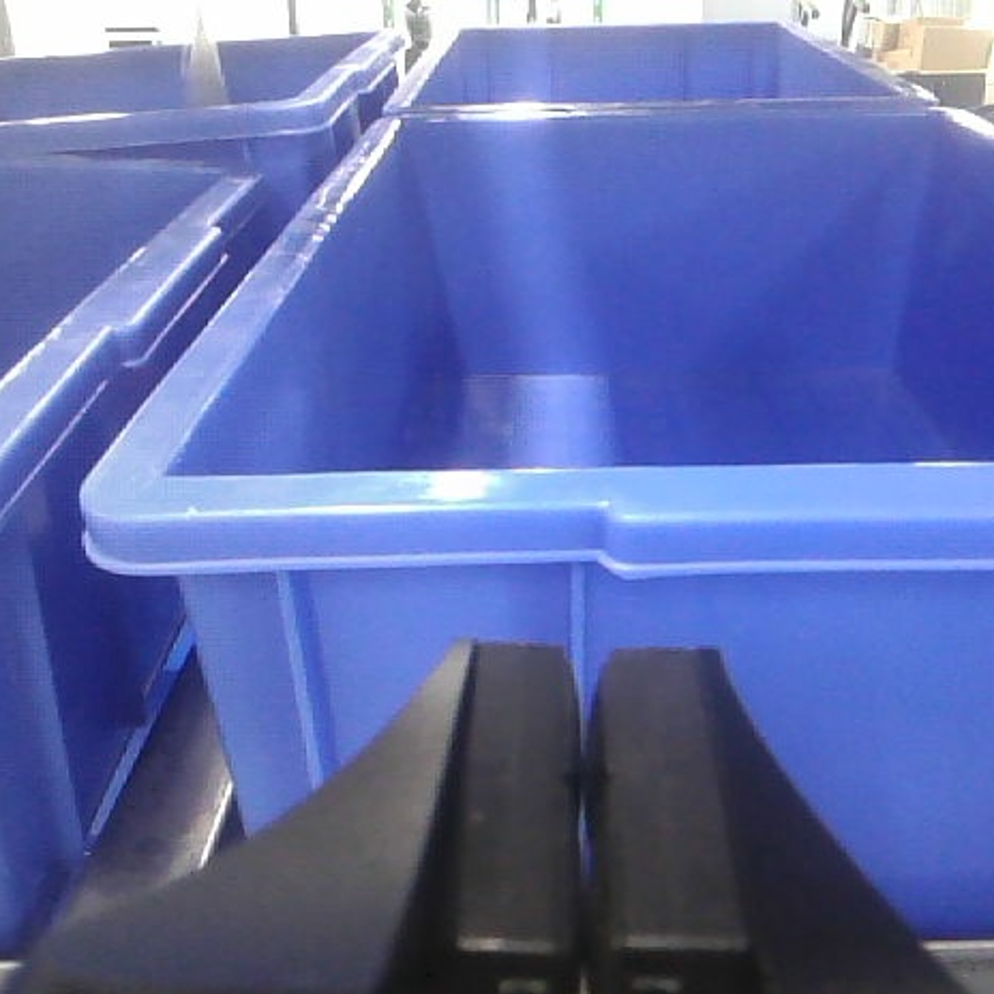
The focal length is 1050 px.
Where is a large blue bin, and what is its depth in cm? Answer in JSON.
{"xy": [740, 58], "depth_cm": 105.4}
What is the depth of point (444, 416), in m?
0.64
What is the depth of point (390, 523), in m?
0.24
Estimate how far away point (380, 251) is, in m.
0.52
